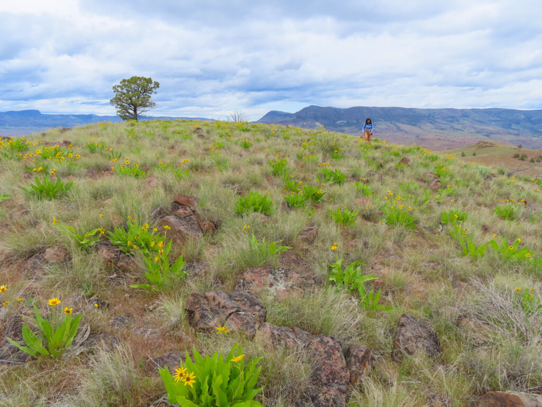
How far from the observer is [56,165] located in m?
5.24

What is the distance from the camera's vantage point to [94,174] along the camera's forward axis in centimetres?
565

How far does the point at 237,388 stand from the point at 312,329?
0.96m

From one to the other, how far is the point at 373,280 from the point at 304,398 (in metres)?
1.75

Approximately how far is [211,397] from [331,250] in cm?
235

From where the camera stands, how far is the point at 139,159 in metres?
6.40

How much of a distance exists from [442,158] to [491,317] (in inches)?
496

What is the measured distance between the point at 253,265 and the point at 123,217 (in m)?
2.00

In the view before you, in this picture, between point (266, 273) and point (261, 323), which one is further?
point (266, 273)

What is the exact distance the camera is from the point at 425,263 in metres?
3.67

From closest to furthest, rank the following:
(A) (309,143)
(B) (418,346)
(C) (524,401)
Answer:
(C) (524,401)
(B) (418,346)
(A) (309,143)

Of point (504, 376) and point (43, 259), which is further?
point (43, 259)

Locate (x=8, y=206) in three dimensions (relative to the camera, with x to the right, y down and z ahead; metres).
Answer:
(-3.86, 0.05, 3.82)

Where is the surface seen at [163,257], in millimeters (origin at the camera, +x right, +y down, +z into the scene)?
(-1113, 561, 2684)

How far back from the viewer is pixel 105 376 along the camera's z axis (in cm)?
165

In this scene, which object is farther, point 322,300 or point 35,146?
point 35,146

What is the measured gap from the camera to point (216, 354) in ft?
5.55

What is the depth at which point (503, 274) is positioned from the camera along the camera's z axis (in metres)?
3.27

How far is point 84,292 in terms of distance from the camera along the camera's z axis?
2488 mm

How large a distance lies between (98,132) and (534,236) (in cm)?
1373

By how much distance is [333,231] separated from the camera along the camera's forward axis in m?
3.95

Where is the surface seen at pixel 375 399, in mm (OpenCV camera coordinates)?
(659, 1243, 1646)

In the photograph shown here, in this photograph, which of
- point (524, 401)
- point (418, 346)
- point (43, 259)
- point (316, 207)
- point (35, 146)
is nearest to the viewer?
point (524, 401)
